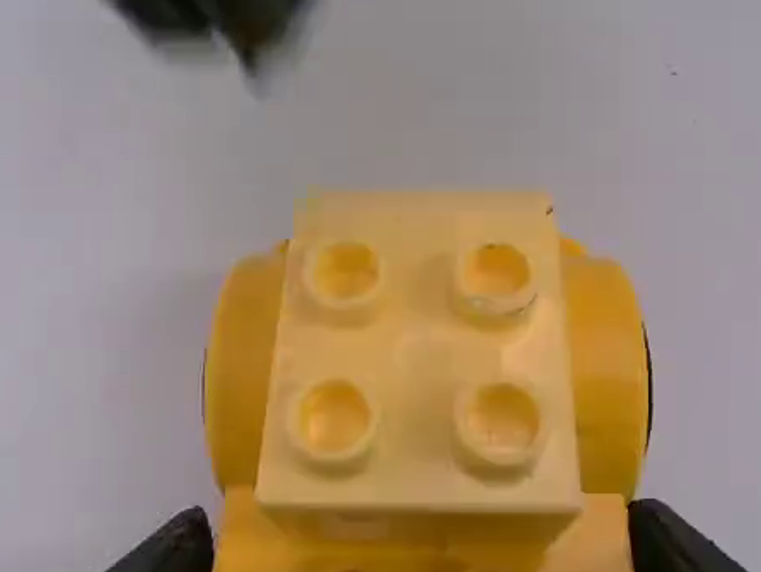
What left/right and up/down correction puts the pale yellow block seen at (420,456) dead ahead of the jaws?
The move is 0 mm to the left and 27 mm up.

